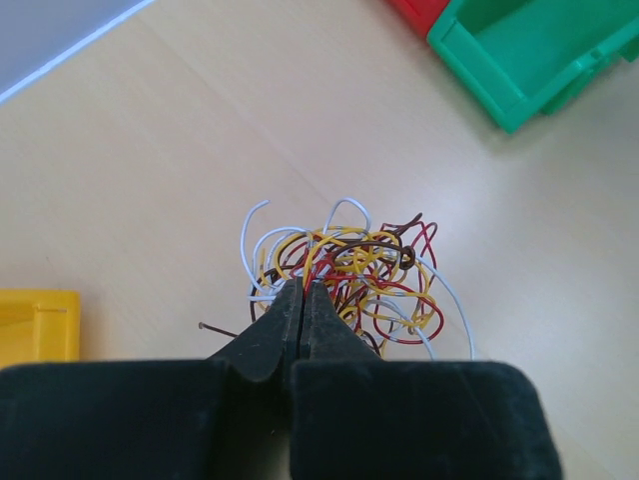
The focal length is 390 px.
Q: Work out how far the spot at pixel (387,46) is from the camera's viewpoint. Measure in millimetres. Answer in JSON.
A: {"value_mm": 382}
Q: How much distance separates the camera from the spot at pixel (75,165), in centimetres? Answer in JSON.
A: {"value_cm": 35.5}
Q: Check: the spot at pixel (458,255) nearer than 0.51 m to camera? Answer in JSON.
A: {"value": true}
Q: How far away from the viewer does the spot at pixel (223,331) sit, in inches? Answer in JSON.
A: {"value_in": 12.2}
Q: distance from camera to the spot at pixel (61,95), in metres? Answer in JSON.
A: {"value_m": 0.377}
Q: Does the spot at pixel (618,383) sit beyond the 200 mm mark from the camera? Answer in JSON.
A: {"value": true}
